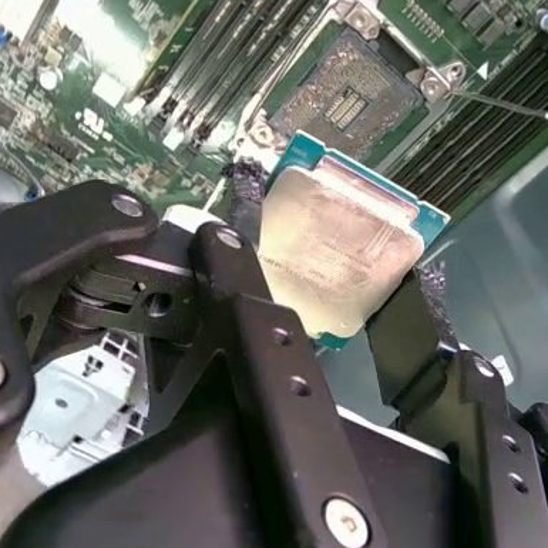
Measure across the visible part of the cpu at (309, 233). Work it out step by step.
Real size ≈ 4.1 cm
Edges: (262, 204), (396, 286)
Size in the image = √((396 - 262)² + (286 - 204)²) = 157 px
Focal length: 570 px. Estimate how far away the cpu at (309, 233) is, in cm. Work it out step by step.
Distance from the camera = focal length · real size / size in the image = 570 · 4.1 / 157 = 14.9 cm
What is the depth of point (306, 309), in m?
0.155
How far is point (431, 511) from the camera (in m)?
0.080
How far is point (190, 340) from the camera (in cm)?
11.0
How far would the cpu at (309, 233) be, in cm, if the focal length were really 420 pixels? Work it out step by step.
Distance from the camera = focal length · real size / size in the image = 420 · 4.1 / 157 = 11.0 cm
